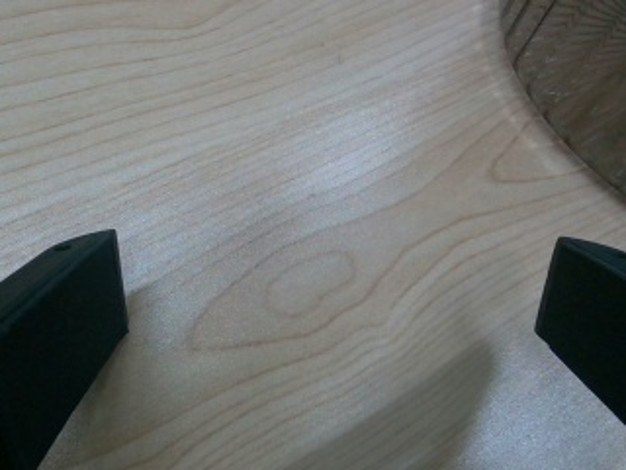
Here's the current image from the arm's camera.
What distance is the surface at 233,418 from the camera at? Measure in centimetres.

about 9 centimetres

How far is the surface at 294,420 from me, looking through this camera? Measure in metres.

about 0.09 metres

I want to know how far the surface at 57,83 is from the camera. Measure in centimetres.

about 12 centimetres

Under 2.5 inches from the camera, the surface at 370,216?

nope

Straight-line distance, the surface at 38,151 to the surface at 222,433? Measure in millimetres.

about 85 millimetres

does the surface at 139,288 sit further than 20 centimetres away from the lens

nope

